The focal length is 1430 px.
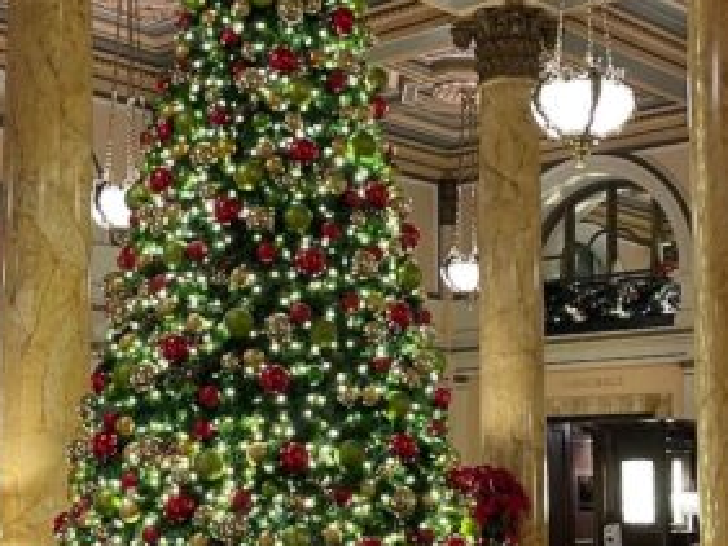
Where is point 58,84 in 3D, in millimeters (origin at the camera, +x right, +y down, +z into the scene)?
(-1764, -1088, 8302)

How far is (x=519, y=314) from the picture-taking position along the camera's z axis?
37.9 ft

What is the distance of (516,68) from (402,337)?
7.44 metres

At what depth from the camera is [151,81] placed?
14734 mm

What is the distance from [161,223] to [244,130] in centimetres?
41

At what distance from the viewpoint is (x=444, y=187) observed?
61.3ft

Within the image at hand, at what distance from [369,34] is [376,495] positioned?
155 centimetres

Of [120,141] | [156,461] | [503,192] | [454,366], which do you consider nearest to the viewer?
[156,461]

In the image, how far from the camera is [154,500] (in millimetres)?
4527

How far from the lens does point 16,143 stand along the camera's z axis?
825 cm

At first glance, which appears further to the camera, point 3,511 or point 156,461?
point 3,511

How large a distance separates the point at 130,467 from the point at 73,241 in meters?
3.87

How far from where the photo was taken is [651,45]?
46.0 feet

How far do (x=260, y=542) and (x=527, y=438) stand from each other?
23.6 ft

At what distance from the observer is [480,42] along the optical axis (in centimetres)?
1202

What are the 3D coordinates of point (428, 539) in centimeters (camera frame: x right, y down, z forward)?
(21, 86, 458)

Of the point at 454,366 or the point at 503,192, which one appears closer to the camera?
the point at 503,192

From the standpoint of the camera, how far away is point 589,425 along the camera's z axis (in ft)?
52.0

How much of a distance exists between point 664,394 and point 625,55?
432cm

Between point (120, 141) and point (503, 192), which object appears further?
point (120, 141)

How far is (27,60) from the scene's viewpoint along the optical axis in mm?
8283

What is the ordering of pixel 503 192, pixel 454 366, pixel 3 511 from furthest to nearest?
pixel 454 366
pixel 503 192
pixel 3 511

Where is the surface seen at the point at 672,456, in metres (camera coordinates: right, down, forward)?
(3.09, 1.84, 14.30)
